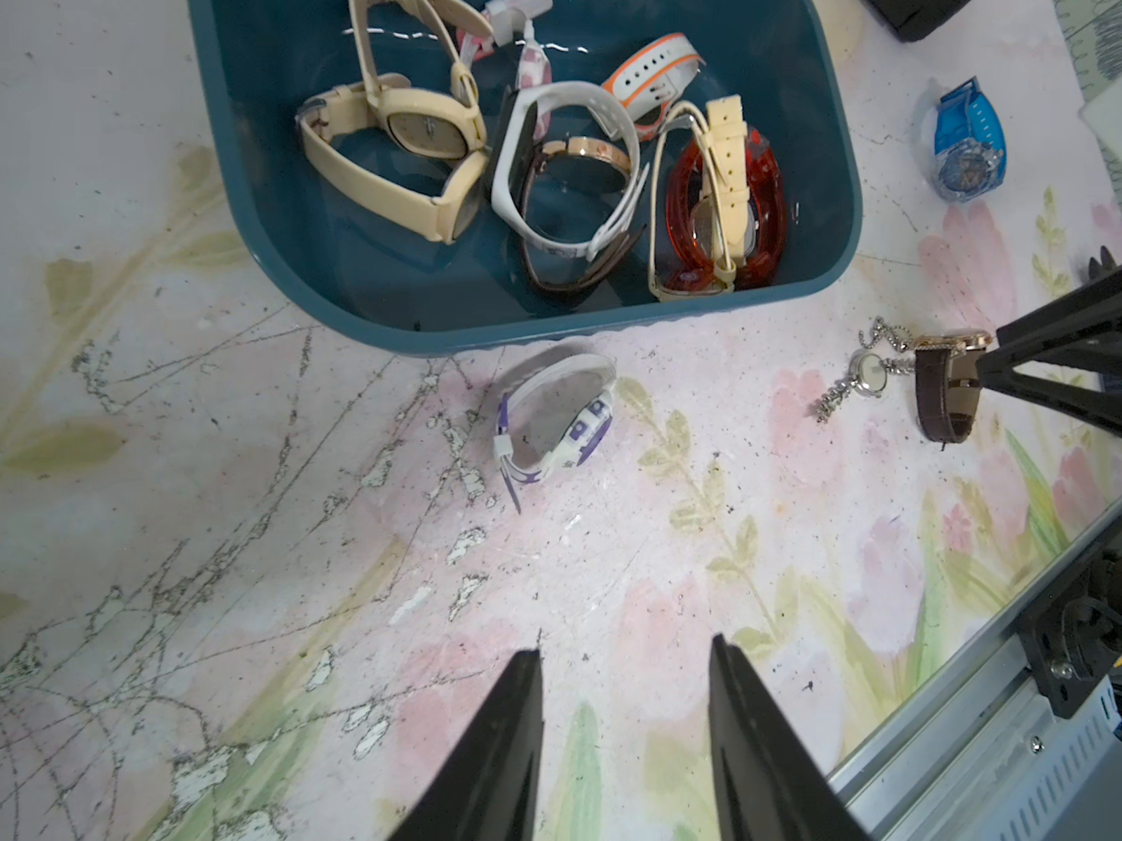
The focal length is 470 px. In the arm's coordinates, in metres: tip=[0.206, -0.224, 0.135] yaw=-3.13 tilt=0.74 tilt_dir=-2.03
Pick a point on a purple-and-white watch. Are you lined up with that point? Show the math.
Purple-and-white watch: pixel (587, 427)
Going straight down, the gripper lands at: (520, 580)
Offset right in the picture ≈ 0.020 m
Offset up in the picture ≈ 0.060 m
Picture right, in the arm's axes = (cos(yaw), sin(yaw)) = (cos(-3.13), sin(-3.13)) = (-1.000, -0.012)
Picture up, in the arm's axes = (-sin(yaw), cos(yaw)) = (0.012, -1.000)
Move = offset right × picture right + offset up × picture up = 0.020 × (-1.000, -0.012) + 0.060 × (0.012, -1.000) = (-0.019, -0.060) m
Goal = tip + move = (0.206, -0.224) + (-0.019, -0.060) = (0.187, -0.284) m
Length of the move = √((-0.019)² + (-0.060)²) = 0.063 m
Lined up (within 0.02 m)? 0.063 ≥ 0.02, so no
